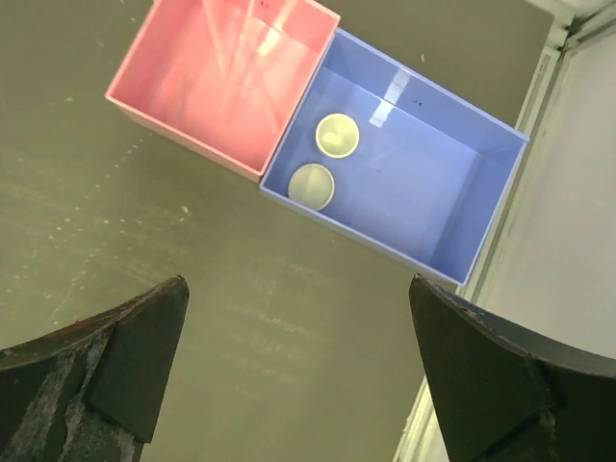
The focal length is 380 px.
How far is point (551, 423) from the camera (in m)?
0.066
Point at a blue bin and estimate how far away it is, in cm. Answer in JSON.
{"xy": [422, 183], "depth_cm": 44.2}
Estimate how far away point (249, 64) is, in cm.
40.7
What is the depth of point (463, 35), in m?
0.450
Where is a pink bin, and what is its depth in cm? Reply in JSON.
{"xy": [215, 74], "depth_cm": 40.1}
